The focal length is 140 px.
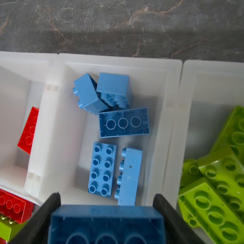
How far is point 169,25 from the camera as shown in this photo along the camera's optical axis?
0.669 feet

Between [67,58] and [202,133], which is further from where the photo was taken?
[202,133]

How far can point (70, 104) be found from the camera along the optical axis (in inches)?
6.10

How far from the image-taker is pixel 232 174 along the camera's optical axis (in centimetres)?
13.6

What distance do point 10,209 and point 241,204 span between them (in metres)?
0.297

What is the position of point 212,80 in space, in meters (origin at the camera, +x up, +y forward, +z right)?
(0.031, 0.119, 0.072)

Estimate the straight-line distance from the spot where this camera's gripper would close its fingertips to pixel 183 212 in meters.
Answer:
0.048

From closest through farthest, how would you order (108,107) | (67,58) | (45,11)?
(67,58) → (108,107) → (45,11)

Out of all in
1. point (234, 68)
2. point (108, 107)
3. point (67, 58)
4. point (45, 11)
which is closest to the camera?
point (234, 68)

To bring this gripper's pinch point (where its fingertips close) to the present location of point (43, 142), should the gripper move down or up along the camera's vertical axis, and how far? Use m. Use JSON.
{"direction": "up", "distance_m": 0.031}

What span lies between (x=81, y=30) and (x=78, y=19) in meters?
0.023

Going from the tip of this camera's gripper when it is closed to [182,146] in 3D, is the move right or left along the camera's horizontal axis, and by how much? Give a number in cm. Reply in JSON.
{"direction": "right", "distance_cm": 5.8}

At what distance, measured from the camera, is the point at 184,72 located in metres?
0.117

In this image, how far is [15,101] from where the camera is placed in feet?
0.684

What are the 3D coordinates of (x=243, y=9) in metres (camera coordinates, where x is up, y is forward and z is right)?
(0.132, 0.191, 0.151)

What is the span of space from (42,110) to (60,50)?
0.145 meters

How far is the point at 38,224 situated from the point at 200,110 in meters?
0.192

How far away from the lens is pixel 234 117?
16.7 cm

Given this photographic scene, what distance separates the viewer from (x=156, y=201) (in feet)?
0.305

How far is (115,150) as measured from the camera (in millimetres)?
177

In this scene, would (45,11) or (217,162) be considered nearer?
(217,162)

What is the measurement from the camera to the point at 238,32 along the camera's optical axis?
189mm

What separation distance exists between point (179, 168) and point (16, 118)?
0.249 meters

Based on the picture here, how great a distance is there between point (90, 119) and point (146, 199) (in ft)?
0.428

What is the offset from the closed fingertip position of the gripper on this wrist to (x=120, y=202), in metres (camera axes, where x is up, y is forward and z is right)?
(-0.037, 0.066, 0.009)

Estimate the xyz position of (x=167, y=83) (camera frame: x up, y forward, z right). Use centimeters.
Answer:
(3.0, 11.9, 3.7)

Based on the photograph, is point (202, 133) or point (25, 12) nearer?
point (202, 133)
